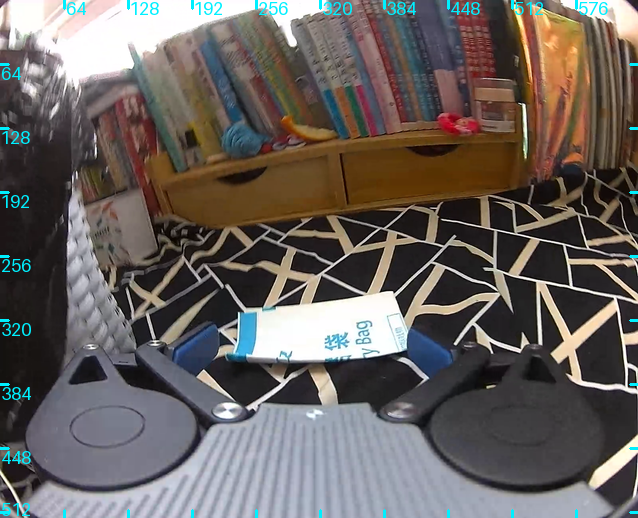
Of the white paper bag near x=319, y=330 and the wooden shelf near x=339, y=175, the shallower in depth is the white paper bag.
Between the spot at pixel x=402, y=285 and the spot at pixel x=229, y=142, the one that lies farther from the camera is the spot at pixel x=229, y=142.
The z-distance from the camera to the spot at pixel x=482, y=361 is 7.2cm.
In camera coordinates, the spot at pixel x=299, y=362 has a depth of 17.2cm.
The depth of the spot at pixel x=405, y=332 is 17.8cm.
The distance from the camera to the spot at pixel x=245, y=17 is 30.7cm.
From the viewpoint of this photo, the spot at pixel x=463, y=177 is 32.4cm away.
